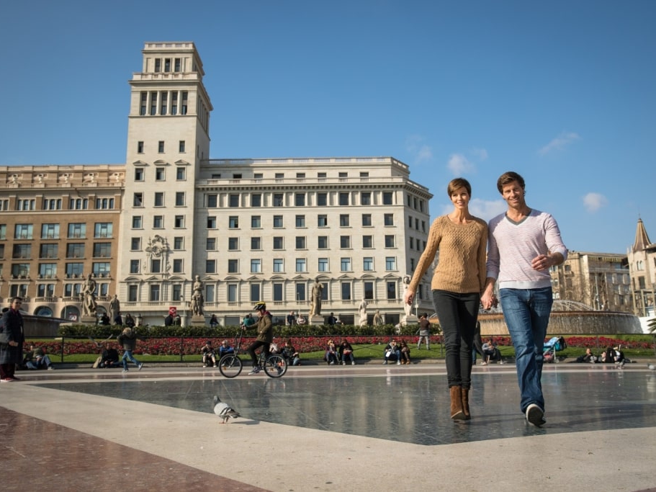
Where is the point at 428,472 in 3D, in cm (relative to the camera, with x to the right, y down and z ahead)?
(57, 129, 325)

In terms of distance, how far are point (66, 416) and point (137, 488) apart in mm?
3559

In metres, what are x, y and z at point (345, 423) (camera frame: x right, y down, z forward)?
(0.16, 1.62, 5.22)

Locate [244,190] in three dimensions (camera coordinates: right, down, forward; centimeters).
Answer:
(-1066, -709, 7364)

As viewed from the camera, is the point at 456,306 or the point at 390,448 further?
the point at 456,306

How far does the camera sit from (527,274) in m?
5.23

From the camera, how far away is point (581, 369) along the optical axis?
1575 cm

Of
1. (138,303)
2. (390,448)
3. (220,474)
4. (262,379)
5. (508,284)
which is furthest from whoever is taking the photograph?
(138,303)

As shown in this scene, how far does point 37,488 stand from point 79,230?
260 ft

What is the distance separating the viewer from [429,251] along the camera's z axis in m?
5.78

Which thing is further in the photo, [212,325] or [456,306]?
[212,325]

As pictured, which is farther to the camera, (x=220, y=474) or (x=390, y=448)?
(x=390, y=448)

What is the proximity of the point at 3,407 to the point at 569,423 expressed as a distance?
6.40 metres

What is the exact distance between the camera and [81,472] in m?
3.48

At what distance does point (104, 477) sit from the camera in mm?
3355

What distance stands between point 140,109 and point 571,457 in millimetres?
78473

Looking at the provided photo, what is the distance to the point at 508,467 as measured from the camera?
132 inches

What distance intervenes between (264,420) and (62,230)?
78.4m

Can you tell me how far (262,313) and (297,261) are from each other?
58.2 m

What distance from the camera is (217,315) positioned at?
69.0m

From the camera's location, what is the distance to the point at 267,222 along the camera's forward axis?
7289cm

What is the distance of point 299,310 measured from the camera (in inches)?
2701

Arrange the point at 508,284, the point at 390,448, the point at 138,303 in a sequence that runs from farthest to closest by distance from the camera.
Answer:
the point at 138,303
the point at 508,284
the point at 390,448
